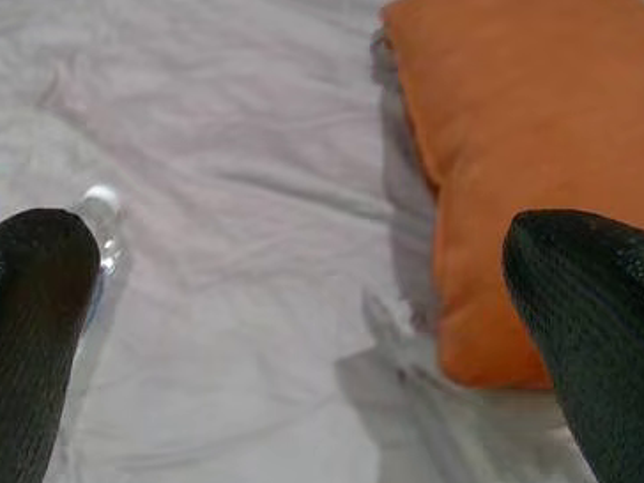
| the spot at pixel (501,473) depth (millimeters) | 349 |
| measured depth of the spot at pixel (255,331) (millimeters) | 451 |
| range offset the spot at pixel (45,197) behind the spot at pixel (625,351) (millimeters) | 463 |
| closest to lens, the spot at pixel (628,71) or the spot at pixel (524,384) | spot at pixel (524,384) |
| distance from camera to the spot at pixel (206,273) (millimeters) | 486 |
